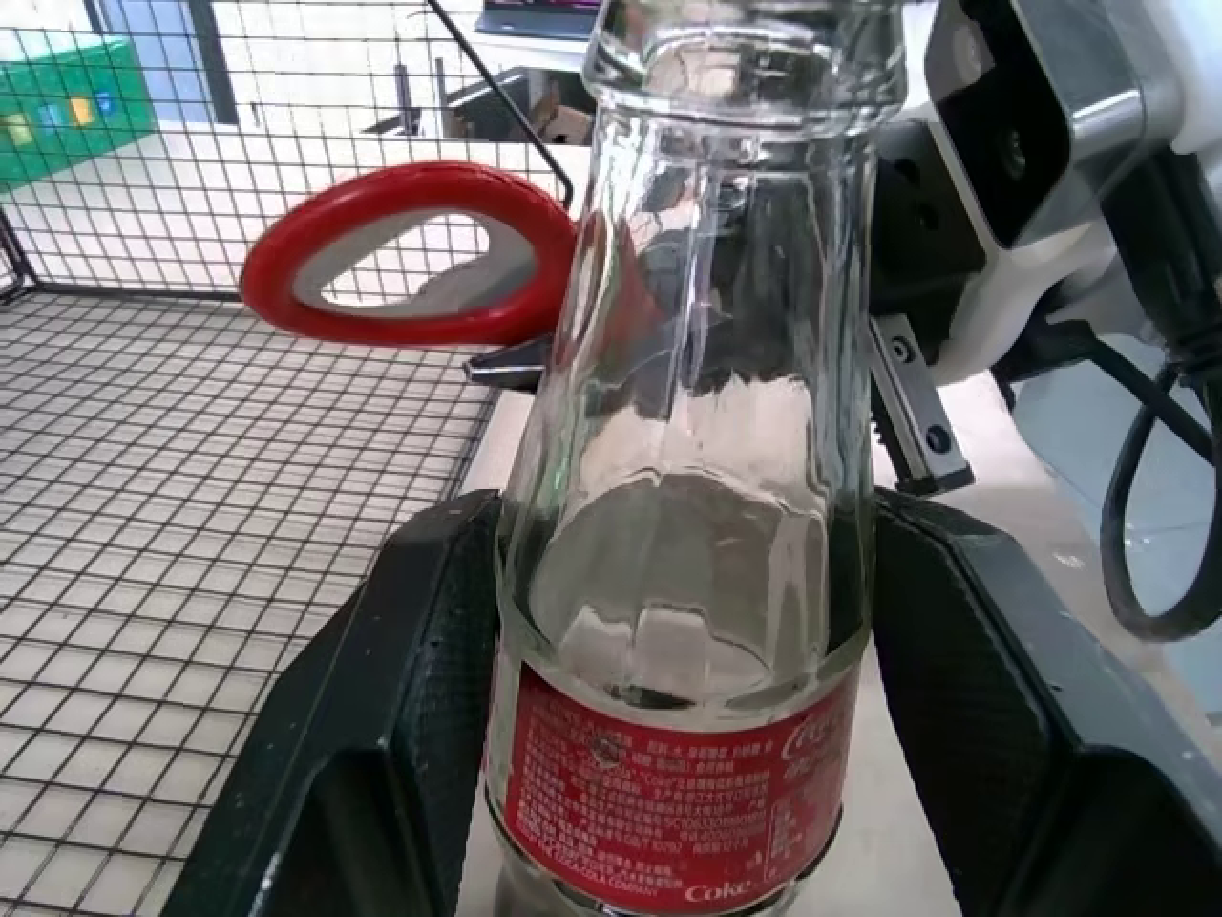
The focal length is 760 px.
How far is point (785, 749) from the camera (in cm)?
8.1
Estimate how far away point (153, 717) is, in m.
0.191
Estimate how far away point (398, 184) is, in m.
0.091
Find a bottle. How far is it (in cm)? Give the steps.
Pixel: (673, 692)
Opposite edges: (524, 444), (868, 467)
Span in the image = sqrt((868 - 524)^2 + (467 - 444)^2) = 345 px
Real span ≈ 4.0 cm
Distance from the camera = focal length * real span / span in the image = 760 * 4.0 / 345 = 8.8 cm
